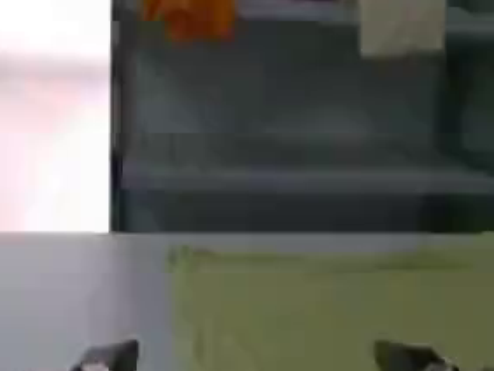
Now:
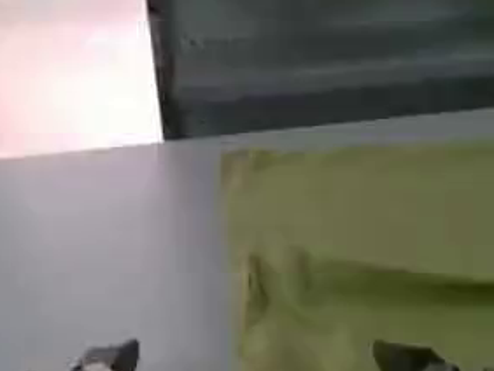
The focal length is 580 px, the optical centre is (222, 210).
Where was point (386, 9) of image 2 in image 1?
[315, 124]
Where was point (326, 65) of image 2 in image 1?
[259, 170]
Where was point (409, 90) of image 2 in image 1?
[329, 195]
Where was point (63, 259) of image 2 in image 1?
[42, 325]
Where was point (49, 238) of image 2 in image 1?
[30, 307]
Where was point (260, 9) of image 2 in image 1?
[206, 111]
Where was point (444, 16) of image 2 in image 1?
[363, 136]
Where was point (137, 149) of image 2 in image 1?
[97, 237]
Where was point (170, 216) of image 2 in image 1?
[124, 298]
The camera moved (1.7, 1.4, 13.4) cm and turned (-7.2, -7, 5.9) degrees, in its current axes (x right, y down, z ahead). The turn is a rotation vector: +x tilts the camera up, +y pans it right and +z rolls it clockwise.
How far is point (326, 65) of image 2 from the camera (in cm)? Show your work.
Same point in image 1: (259, 170)
Lens distortion: small
Without the rotation = (259, 170) rotated by (7.2, 7, -5.9) degrees = (324, 87)
Shift in y = 87 - 65 = 22 px
Pixels from centre = 87 - 210 = -123 px
Depth = (focal length * move down - pixels from centre * move ahead) / shift = (580 * 1.4 - (-123) * 13.4) / 22 = (812 - (-1648.2)) / 22 = 2460.2 / 22 = 111.8 cm
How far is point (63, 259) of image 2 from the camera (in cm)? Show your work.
Same point in image 1: (42, 325)
Lens distortion: small
Without the rotation = (42, 325) rotated by (7.2, 7, -5.9) degrees = (128, 262)
Shift in x = 128 - 63 = 65 px
Pixels from centre = 128 - 222 = -94 px
Depth = (focal length * move right - pixels from centre * move ahead) / shift = (580 * 1.7 - (-94) * 13.4) / 65 = (986 - (-1259.6)) / 65 = 2245.6 / 65 = 34.5 cm
